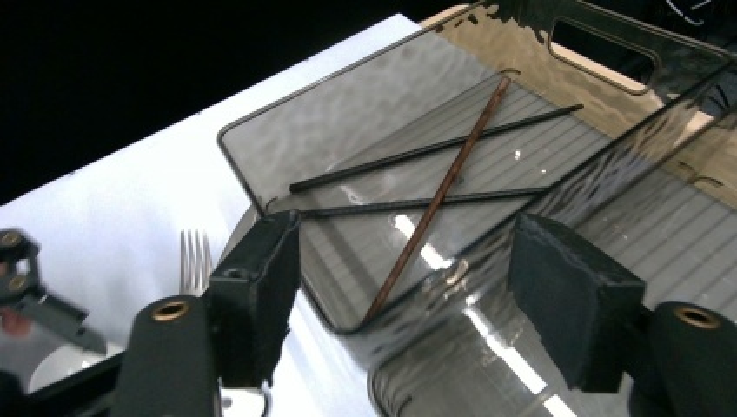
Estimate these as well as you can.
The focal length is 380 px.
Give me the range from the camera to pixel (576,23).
around 27.2cm

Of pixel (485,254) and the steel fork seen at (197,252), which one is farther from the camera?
the steel fork seen at (197,252)

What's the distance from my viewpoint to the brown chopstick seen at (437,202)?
around 26.1cm

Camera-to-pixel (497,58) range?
around 33.5cm

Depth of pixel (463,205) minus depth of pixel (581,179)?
around 7.9cm

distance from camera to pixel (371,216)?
around 26.9cm

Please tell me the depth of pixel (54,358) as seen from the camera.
around 24.3cm

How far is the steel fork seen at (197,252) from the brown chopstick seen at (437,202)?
around 17.8cm

